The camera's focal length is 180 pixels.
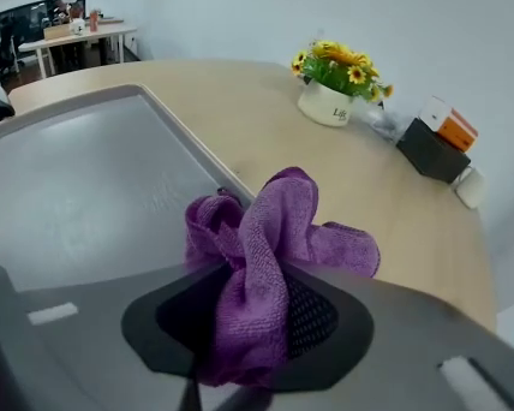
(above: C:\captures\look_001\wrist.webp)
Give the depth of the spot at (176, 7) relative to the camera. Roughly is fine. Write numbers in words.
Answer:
Ninety-two centimetres
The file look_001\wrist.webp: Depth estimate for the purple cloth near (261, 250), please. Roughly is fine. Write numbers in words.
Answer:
Nine centimetres
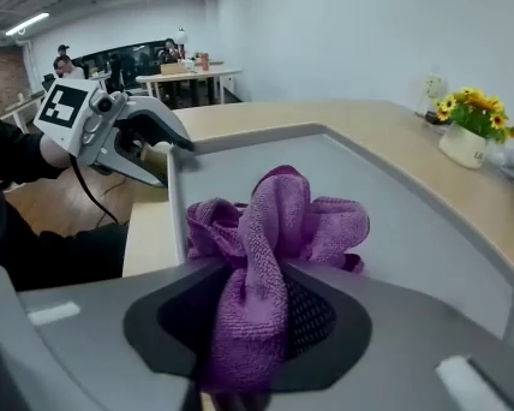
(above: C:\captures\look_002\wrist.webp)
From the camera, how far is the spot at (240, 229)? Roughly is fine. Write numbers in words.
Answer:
Ten centimetres
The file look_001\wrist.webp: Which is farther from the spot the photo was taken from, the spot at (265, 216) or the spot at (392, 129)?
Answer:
The spot at (392, 129)
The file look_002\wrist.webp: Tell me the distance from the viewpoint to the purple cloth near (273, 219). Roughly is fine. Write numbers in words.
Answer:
Ten centimetres
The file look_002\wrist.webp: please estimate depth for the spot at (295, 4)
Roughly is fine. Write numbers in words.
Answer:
Eighty-six centimetres
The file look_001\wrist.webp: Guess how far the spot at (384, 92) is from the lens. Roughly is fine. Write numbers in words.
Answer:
Thirty-one centimetres
